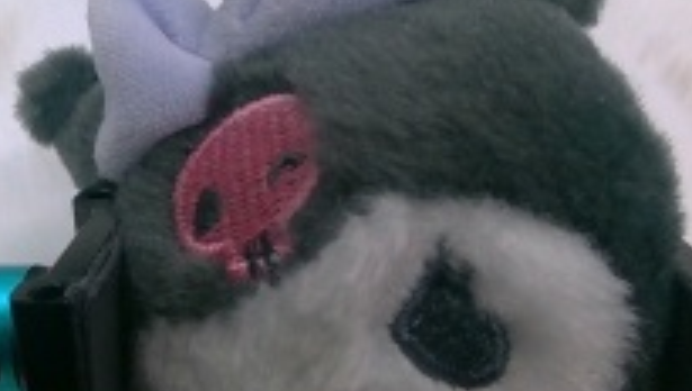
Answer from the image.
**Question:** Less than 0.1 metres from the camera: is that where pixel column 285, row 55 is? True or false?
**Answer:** True

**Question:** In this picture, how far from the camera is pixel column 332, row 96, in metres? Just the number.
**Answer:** 0.080

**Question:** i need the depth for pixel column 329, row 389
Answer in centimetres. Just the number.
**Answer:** 7.6

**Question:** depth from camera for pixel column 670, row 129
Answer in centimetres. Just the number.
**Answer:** 17.3

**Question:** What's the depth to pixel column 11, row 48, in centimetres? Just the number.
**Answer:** 16.4

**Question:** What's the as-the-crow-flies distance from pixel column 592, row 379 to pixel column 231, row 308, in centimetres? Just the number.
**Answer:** 3.9

